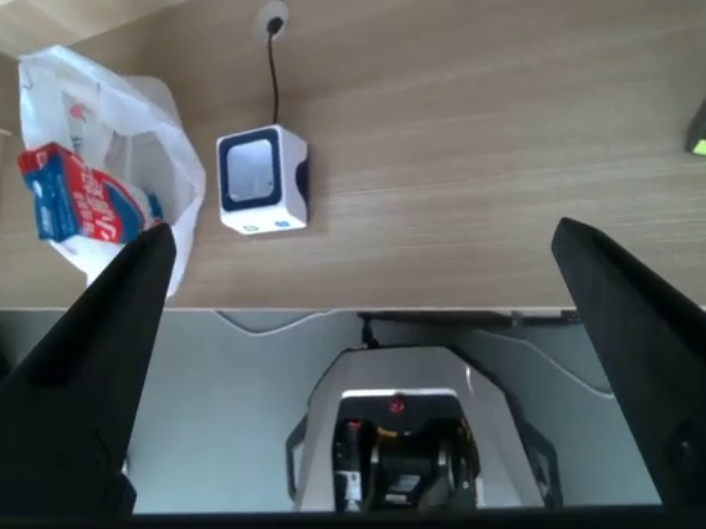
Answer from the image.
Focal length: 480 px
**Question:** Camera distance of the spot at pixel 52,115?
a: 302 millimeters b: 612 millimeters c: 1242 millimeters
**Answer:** b

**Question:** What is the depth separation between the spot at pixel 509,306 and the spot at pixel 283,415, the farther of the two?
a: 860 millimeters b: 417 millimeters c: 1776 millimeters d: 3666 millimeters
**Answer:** a

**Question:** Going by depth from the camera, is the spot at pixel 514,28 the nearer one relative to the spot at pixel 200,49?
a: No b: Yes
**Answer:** b

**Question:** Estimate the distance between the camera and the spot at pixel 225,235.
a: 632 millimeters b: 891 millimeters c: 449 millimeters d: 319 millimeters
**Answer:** a

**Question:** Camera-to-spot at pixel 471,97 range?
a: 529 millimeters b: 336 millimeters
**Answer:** a

